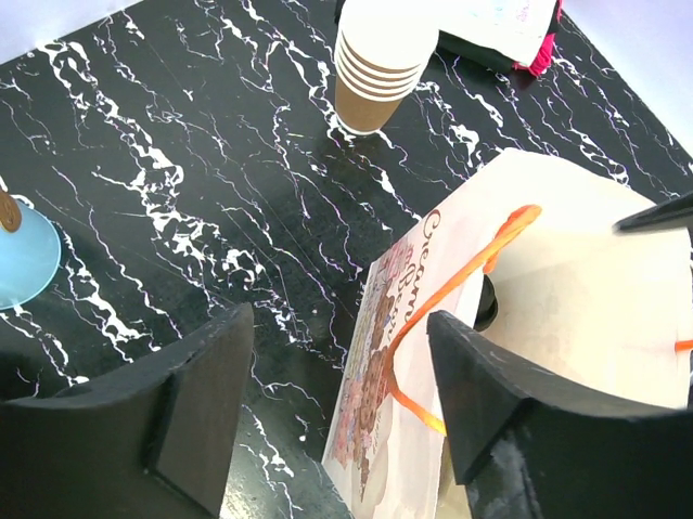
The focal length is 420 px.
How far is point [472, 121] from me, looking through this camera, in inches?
I'd estimate 20.9 inches.

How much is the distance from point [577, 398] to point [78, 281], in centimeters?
About 45.9 centimeters, straight-line.

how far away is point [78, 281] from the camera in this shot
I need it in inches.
Roughly 16.3 inches.

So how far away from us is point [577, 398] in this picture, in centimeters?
Looks like 7.3 centimeters.

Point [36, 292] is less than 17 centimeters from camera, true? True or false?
False.

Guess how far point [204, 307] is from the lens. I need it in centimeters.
42.9 centimeters or so.

